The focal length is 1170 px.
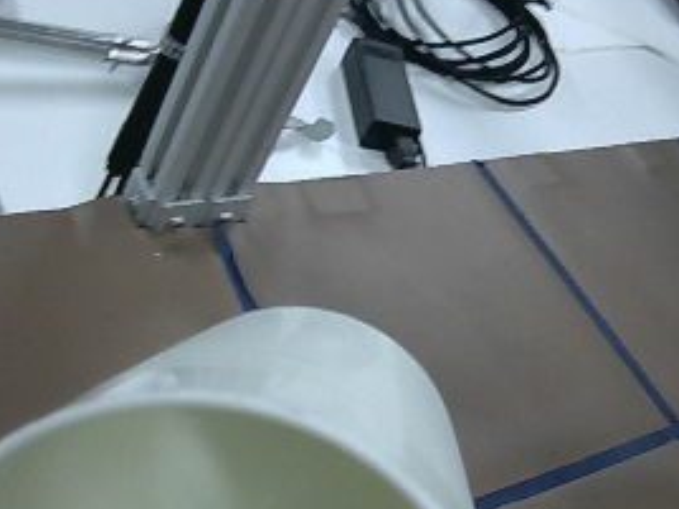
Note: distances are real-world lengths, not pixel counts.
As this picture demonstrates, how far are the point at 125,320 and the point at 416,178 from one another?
0.255m

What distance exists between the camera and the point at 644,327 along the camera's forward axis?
78.1cm

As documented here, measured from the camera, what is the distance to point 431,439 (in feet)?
0.584

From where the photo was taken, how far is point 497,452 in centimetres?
65.5

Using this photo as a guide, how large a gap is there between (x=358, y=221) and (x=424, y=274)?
0.053 meters

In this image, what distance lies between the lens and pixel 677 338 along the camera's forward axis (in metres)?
0.789

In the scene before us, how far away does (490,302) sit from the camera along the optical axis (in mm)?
736

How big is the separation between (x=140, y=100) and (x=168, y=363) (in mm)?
465

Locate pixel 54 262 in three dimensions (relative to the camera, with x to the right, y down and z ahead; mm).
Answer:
(-147, 4, 618)

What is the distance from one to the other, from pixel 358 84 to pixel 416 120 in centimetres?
5.8

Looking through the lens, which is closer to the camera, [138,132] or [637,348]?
[138,132]

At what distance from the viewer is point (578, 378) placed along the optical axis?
2.370 ft

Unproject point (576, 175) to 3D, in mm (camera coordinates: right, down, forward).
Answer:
(178, -59, 871)

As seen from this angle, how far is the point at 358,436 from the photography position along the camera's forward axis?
5.87 inches

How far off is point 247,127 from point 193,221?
0.071 meters

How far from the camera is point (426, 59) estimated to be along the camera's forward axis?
1.026 meters

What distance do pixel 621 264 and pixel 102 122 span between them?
0.375 m

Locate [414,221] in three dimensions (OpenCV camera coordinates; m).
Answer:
(0.049, -0.021, 0.759)

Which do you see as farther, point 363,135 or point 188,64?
point 363,135

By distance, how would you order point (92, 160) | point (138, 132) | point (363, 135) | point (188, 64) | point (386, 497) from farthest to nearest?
point (363, 135), point (92, 160), point (138, 132), point (188, 64), point (386, 497)

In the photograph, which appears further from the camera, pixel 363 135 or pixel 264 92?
pixel 363 135

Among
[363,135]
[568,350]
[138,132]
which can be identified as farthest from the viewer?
[363,135]

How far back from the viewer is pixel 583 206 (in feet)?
2.784
